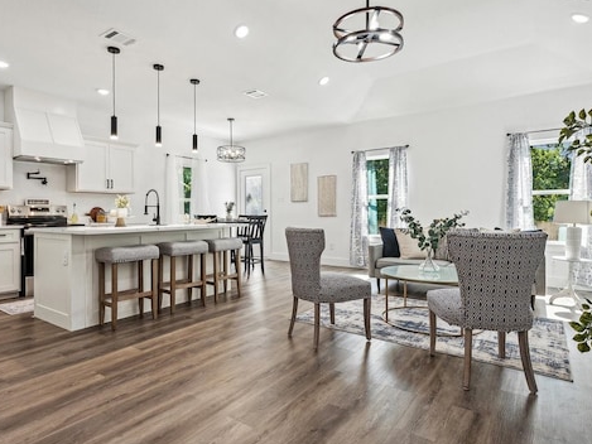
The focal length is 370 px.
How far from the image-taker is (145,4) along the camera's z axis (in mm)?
3460

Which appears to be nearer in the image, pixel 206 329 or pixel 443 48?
pixel 206 329

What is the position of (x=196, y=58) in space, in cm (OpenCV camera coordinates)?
(-128, -208, 455)

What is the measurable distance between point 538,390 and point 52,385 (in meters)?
3.15

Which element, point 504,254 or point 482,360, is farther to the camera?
point 482,360

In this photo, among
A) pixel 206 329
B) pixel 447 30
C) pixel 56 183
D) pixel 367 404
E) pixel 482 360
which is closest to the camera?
pixel 367 404

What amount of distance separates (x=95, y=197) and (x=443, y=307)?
19.0 ft

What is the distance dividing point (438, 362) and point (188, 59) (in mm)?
4302

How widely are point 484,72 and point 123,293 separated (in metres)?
5.87

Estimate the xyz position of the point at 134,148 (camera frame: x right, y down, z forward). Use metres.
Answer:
(-2.98, -1.36, 6.50)

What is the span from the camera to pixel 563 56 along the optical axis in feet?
16.9

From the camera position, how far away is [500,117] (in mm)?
6172

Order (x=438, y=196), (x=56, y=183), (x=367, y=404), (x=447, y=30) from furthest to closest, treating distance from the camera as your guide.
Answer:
(x=438, y=196), (x=56, y=183), (x=447, y=30), (x=367, y=404)

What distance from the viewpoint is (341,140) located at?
25.7 feet

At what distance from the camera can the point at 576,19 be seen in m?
4.16

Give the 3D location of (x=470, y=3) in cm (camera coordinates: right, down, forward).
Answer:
(188, -239, 415)

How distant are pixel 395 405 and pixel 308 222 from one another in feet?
20.1

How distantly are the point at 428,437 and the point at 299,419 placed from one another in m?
0.66

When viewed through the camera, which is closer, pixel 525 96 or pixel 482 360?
pixel 482 360

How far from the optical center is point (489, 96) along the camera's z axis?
6.17 m

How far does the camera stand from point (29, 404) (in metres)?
2.08

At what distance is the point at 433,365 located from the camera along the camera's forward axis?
2862mm

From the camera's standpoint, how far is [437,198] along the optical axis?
672 cm
